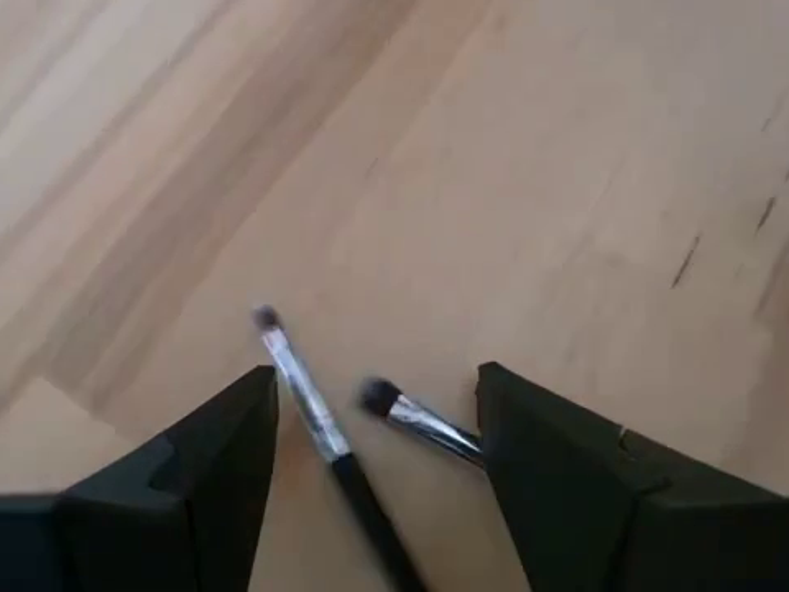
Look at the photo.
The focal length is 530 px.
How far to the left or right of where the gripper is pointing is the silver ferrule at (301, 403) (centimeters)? Left 1.6 centimeters
